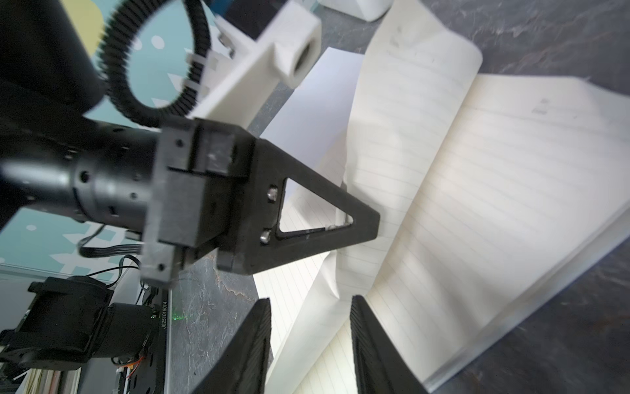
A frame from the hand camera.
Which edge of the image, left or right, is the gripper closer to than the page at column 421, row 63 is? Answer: Left.
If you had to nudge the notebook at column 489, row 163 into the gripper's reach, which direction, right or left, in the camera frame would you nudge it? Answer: Left.
